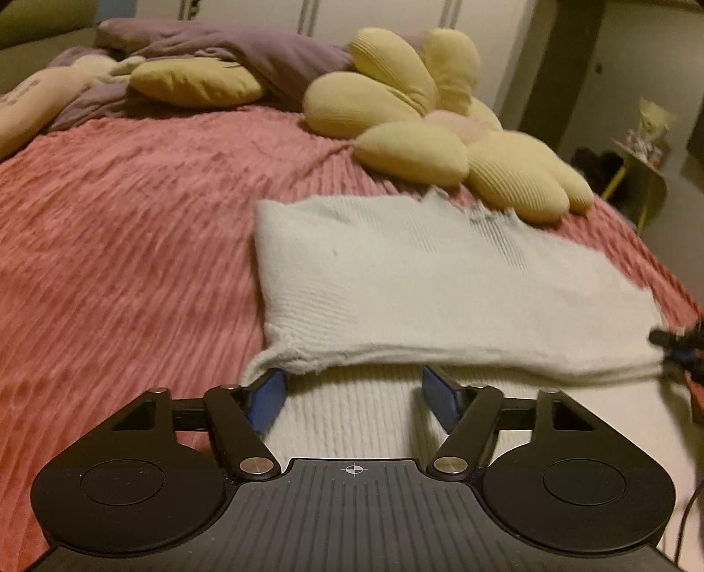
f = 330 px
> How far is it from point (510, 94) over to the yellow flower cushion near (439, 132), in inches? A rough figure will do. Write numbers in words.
one hundred forty-two inches
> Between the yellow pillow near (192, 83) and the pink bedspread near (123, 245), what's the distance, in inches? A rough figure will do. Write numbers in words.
seventeen inches
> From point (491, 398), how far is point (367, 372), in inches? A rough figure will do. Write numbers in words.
three inches
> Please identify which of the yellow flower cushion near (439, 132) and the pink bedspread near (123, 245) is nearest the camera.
the pink bedspread
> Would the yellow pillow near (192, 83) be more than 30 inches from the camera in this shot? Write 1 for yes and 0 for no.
0
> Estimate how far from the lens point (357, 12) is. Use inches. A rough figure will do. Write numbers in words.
fifty-four inches
